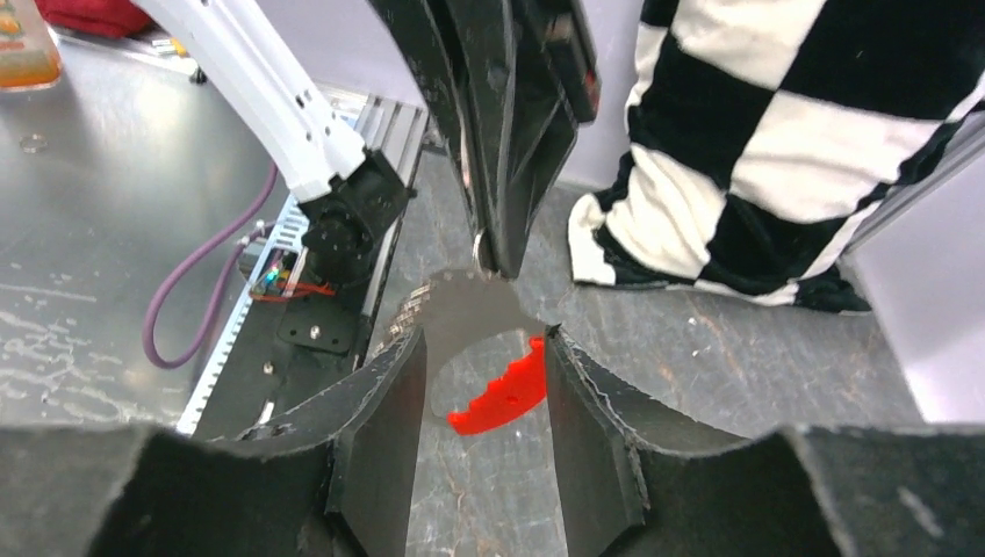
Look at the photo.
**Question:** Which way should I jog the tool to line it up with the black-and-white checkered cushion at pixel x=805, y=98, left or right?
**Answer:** Right.

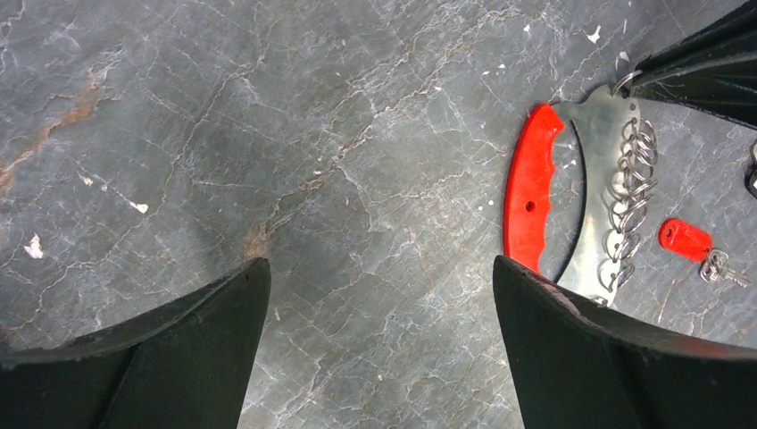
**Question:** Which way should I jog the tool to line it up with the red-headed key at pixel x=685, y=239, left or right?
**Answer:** Right.

